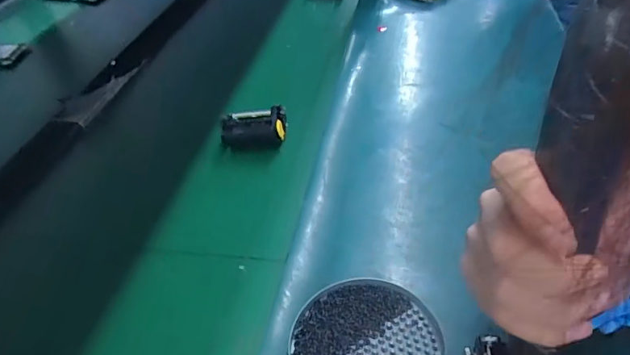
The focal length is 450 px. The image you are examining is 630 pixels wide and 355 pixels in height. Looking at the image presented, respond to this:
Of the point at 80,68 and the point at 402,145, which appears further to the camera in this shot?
the point at 80,68

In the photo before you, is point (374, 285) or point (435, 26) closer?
point (374, 285)

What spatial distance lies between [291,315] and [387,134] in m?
0.270

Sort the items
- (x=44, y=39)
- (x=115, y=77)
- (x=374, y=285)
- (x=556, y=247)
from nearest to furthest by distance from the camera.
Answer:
(x=556, y=247), (x=374, y=285), (x=115, y=77), (x=44, y=39)

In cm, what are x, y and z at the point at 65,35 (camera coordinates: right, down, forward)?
(-49.2, -28.2, 99.2)

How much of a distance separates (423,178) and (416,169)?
15mm

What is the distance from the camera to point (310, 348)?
332mm

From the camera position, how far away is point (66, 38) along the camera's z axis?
3.266 feet

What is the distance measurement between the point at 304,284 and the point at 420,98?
0.336 metres

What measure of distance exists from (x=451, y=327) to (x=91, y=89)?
0.548 metres

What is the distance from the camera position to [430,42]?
0.718 metres

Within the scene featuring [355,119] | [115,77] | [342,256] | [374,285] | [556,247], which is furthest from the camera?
[115,77]

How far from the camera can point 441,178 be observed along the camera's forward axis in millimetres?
491

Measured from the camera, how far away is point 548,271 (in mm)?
184

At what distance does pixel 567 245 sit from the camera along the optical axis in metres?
0.178

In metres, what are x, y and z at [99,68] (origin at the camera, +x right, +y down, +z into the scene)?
(-0.463, -0.237, 1.069)

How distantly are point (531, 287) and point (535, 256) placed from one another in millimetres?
18

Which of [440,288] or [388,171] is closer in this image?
[440,288]

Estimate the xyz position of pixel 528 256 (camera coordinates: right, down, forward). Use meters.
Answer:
(0.094, 0.034, 0.186)

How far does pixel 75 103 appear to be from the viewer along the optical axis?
60.9cm

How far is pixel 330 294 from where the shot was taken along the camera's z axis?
361 millimetres

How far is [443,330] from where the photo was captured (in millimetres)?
342

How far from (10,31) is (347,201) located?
84.1cm
